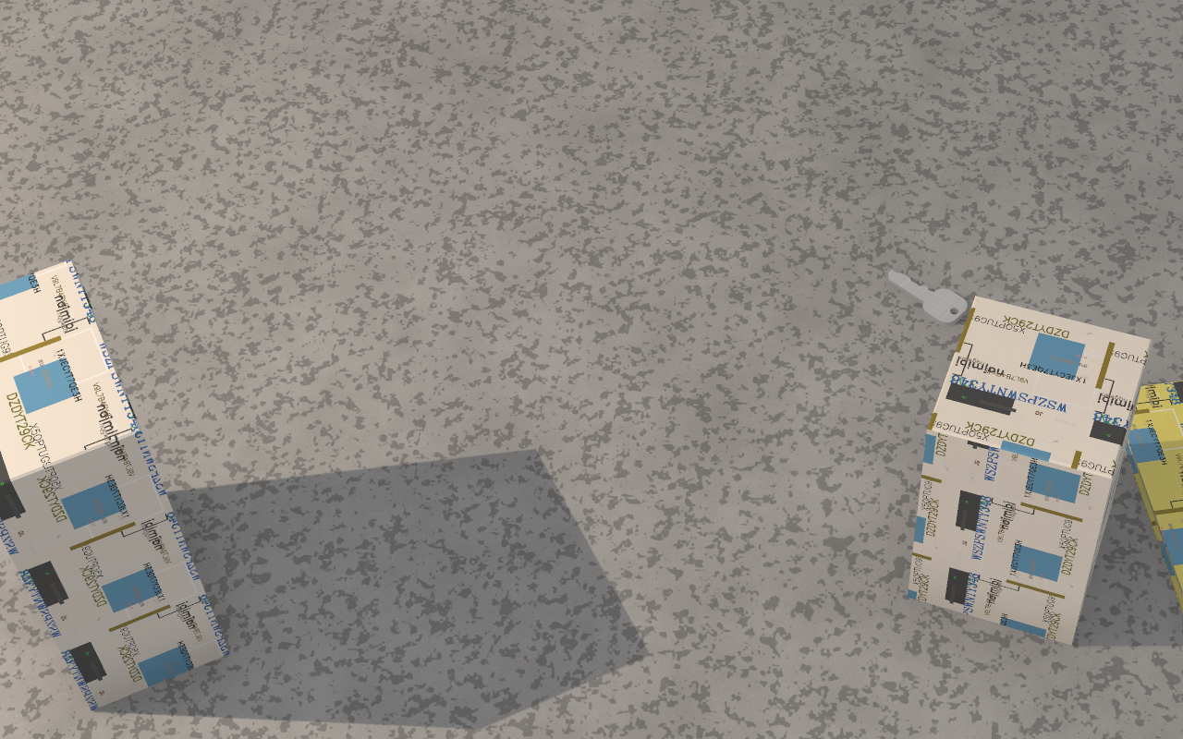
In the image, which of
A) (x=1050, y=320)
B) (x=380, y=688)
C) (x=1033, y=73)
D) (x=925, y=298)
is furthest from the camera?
(x=1033, y=73)

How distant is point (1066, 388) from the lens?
77.7cm

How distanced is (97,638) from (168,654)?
38 millimetres

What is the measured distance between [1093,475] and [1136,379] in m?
0.049

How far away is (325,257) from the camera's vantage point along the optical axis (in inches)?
39.75

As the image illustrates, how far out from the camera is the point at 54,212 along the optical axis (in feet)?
3.415

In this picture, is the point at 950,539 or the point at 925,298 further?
the point at 925,298

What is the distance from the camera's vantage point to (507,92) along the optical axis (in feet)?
3.529

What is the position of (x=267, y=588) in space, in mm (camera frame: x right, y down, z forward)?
(-143, 97, 888)

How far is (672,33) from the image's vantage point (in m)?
1.097

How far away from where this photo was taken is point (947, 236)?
0.993m

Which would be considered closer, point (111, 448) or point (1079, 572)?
point (111, 448)

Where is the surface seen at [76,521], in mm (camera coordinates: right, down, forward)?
(-196, 58, 762)

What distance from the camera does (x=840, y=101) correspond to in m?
1.056

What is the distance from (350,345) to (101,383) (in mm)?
228

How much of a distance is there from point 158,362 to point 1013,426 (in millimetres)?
425

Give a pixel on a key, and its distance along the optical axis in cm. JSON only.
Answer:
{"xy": [932, 300], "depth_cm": 96.4}

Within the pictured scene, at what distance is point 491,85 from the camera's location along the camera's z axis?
1080 millimetres
